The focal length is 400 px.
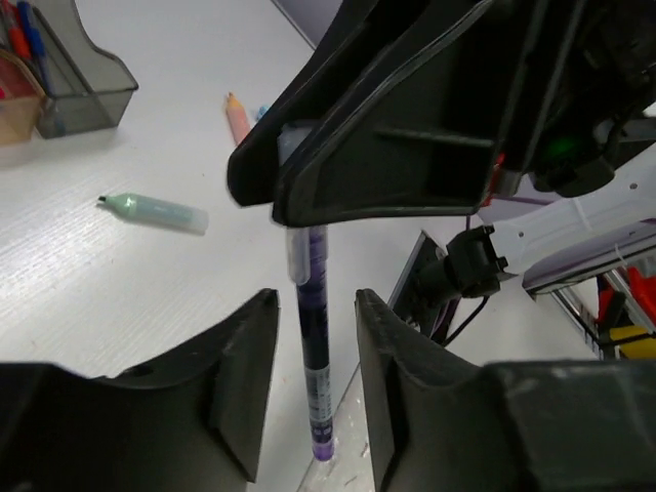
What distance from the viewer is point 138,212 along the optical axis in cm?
38.3

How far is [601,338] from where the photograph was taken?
3.272 feet

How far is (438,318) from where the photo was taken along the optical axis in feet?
2.018

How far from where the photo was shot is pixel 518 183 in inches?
5.76

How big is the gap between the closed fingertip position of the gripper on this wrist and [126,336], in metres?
0.260

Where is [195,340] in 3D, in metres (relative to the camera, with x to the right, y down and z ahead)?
(-0.032, 0.021, 0.095)

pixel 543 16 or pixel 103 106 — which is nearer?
pixel 543 16

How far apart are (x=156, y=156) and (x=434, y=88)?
383mm

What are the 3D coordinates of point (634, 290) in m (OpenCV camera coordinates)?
(0.942, 0.121, 1.230)

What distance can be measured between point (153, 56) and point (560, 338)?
915 mm

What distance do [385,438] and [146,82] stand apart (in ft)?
1.641

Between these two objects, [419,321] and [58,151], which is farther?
[419,321]

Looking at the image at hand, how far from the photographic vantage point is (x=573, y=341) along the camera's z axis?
2.966 ft

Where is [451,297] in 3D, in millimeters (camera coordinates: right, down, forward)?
(174, 67, 579)

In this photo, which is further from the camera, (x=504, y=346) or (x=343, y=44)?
(x=504, y=346)

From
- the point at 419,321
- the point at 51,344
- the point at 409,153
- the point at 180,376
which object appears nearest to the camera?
the point at 180,376

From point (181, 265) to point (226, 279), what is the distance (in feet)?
0.156

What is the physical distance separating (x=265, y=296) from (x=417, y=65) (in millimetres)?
82

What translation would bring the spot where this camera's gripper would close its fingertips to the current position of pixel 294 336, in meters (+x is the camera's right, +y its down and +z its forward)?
(-0.034, 0.078, 0.296)

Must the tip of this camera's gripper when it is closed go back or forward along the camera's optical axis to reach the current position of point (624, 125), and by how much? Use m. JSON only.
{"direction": "forward", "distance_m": 0.069}

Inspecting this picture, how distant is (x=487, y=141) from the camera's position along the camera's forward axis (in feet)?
0.425

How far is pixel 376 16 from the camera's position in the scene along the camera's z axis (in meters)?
0.121

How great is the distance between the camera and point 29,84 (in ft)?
1.041

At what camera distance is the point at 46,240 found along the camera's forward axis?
1.086ft

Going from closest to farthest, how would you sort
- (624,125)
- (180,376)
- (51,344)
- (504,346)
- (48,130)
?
(180,376) → (624,125) → (51,344) → (48,130) → (504,346)

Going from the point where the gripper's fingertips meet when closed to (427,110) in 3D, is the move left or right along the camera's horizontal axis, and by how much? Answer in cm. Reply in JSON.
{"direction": "right", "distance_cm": 3.5}

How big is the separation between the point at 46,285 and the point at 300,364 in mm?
247
